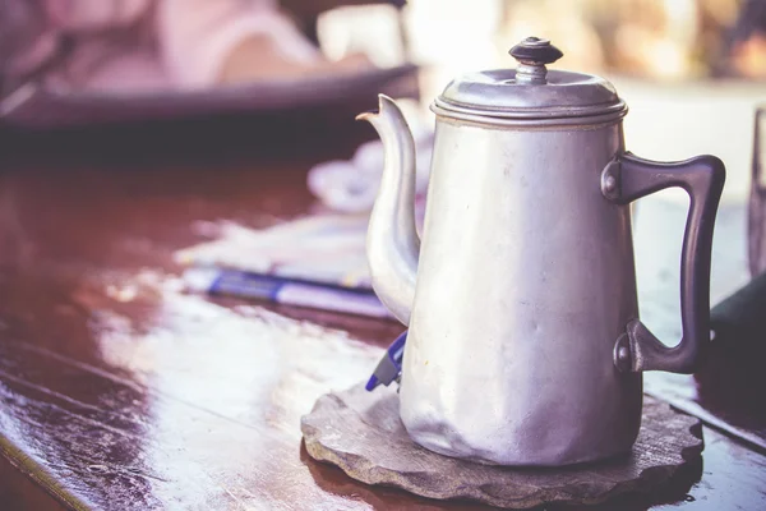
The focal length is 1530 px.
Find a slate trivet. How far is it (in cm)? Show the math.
Pixel: (443, 477)
Endpoints: (305, 442), (696, 457)
Size in the image = √((696 - 305)² + (457 - 442)²) = 391 px
Real size ≈ 20.4 cm
Distance from the camera = focal length · real size / size in the image = 1530 · 20.4 / 391 = 79.8 cm
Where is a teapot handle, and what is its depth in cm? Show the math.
Pixel: (693, 254)
Endpoints: (673, 162), (673, 372)
Size in the image = 372 - 162 = 210 px
Real size ≈ 10.4 cm
Distance from the camera = focal length · real size / size in the image = 1530 · 10.4 / 210 = 75.8 cm
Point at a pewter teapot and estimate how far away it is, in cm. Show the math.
Pixel: (529, 267)
Endpoints: (525, 41), (536, 463)
Size in the image = √((536 - 525)² + (463 - 41)²) = 422 px
Real size ≈ 21.2 cm
Distance from the camera = focal length · real size / size in the image = 1530 · 21.2 / 422 = 76.9 cm
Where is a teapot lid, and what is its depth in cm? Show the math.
Pixel: (530, 88)
Endpoints: (435, 101), (614, 91)
Size in the image = √((614 - 435)² + (101 - 91)²) = 179 px
Real size ≈ 8.9 cm
Distance from the camera = focal length · real size / size in the image = 1530 · 8.9 / 179 = 76.1 cm
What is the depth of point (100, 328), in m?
1.06
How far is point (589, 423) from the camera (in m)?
0.78
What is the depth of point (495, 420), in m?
0.77
